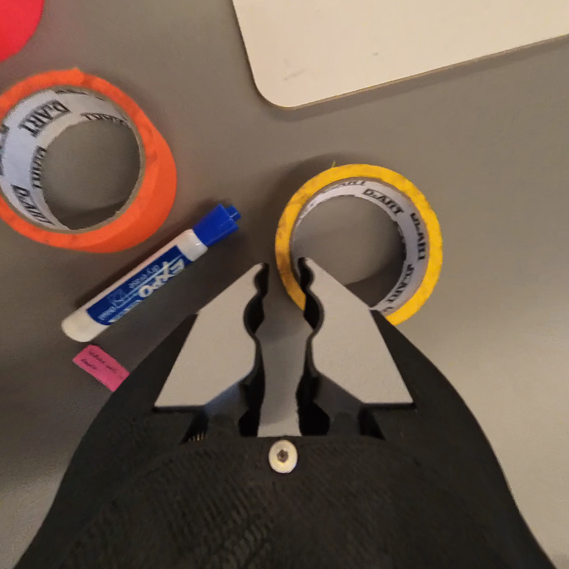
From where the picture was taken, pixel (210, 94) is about 16.2 cm away.
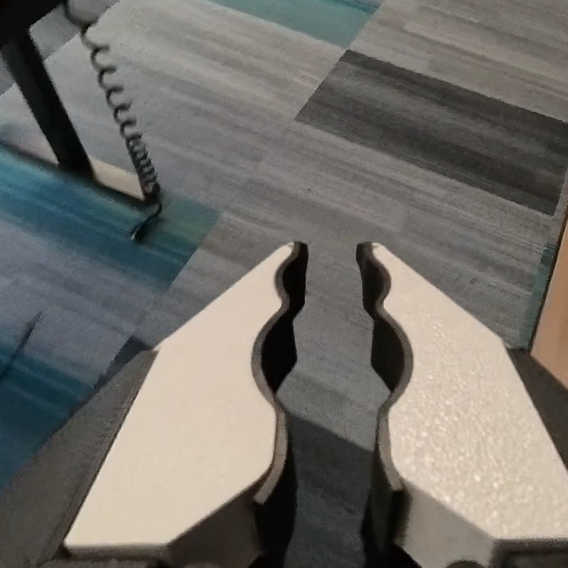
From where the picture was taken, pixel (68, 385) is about 130.8 cm away.
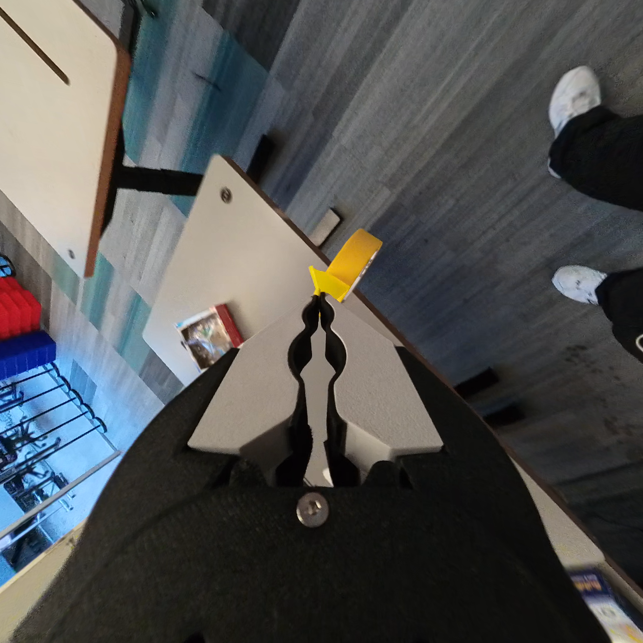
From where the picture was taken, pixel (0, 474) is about 286.1 cm away.
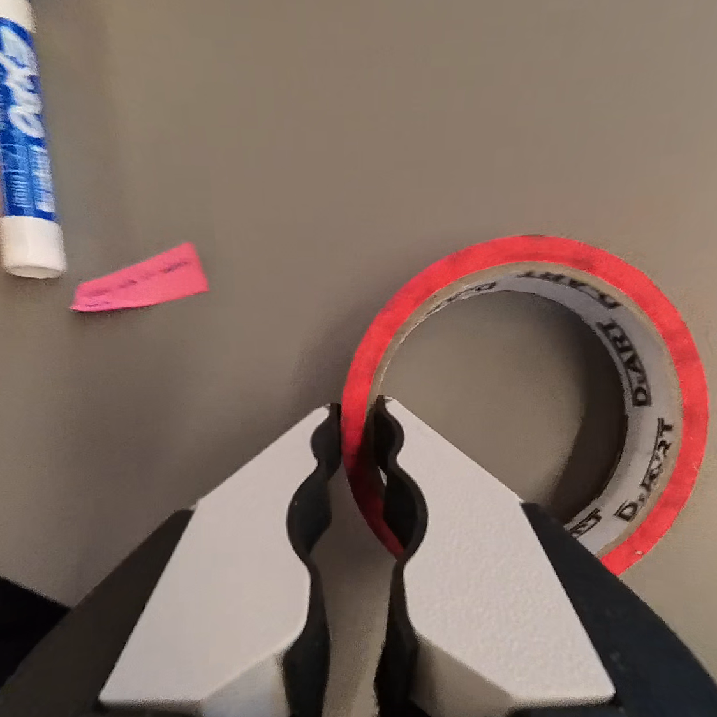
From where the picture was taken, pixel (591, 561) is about 7.8 cm away.
